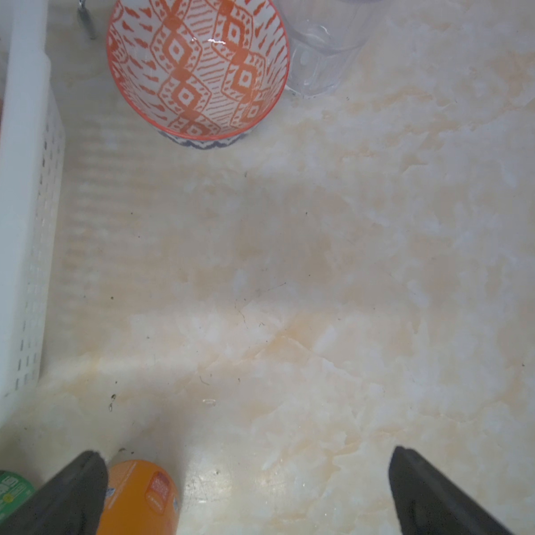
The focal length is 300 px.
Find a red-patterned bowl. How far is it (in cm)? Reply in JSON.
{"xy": [197, 56], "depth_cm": 23.2}
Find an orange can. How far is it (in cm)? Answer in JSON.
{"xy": [141, 502], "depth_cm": 17.6}
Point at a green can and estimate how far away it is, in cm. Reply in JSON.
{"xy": [7, 491], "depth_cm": 18.9}
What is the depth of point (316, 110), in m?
0.26
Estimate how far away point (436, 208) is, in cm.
25.9
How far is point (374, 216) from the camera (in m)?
0.25
